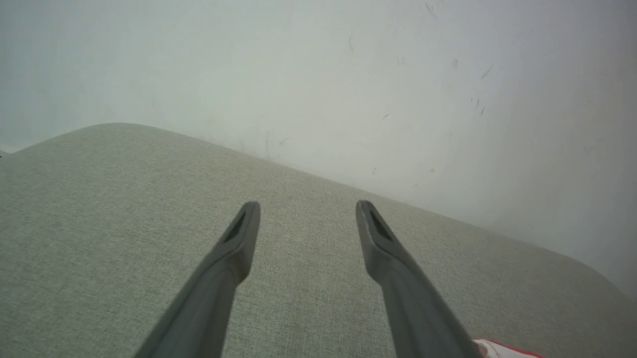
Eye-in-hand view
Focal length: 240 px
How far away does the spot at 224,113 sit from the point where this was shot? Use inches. approx. 22.3 inches
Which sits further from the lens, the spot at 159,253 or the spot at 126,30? the spot at 126,30
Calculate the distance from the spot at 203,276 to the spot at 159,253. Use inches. approx. 7.6 inches
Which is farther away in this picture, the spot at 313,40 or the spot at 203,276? the spot at 313,40
